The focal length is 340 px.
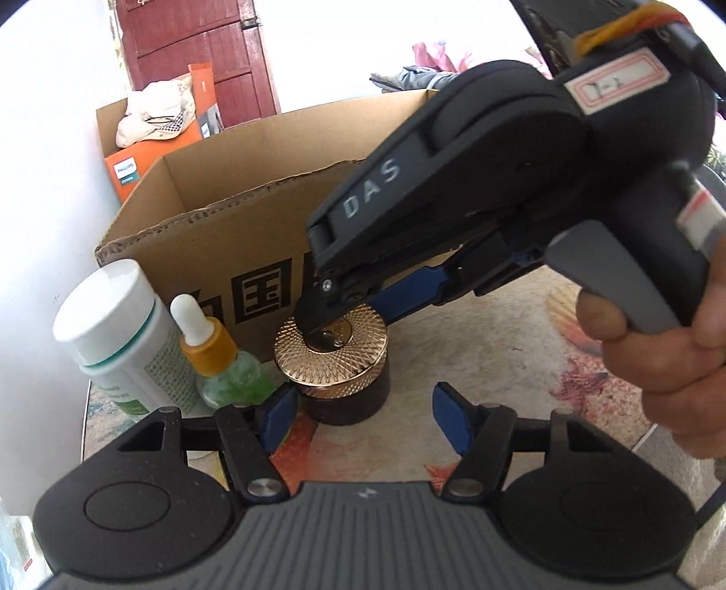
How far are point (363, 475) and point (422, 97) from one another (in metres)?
0.378

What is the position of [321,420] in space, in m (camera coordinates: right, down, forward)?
(-0.023, 0.058, 0.172)

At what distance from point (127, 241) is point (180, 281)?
0.114 feet

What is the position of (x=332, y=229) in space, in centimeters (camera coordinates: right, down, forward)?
(-0.9, -2.3, 9.4)

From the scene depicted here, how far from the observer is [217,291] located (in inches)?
6.42

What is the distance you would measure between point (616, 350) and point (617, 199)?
0.048 meters

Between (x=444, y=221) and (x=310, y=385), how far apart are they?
89 mm

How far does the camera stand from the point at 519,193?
0.274ft

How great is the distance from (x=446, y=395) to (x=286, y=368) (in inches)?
2.85

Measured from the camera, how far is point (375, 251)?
9.6cm

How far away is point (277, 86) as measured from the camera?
5.229 ft

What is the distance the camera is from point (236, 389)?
134 millimetres

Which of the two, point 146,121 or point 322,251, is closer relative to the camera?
point 322,251

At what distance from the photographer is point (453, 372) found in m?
0.190

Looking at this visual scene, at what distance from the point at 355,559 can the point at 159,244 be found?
148mm

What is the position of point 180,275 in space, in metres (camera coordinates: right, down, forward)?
(-0.091, -0.017, 0.148)

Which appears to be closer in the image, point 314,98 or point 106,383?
point 106,383

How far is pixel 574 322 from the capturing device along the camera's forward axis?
203 mm

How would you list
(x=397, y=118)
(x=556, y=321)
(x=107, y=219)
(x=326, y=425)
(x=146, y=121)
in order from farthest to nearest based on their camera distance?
(x=107, y=219)
(x=146, y=121)
(x=397, y=118)
(x=556, y=321)
(x=326, y=425)

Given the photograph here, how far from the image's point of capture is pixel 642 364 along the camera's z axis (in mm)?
76

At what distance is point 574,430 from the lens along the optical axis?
0.077 metres

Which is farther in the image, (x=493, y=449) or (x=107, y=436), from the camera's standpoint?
(x=107, y=436)

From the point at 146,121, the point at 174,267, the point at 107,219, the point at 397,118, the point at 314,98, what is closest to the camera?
the point at 174,267
